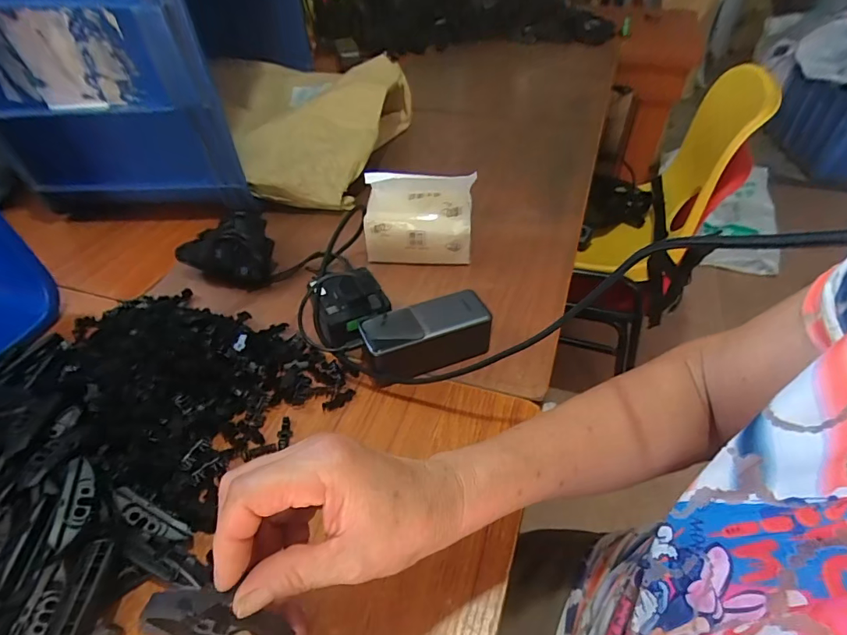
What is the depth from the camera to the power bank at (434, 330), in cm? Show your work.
Opposite edges: (362, 357), (491, 316)
True size across the line of sight ≈ 14.0 cm
Size in pixels = √((491 − 362)² + (357 − 316)²) = 135 px
Focal length ≈ 450 px
Distance = focal length × true size ÷ size in pixels = 450 × 14.0 ÷ 135 = 46.7 cm
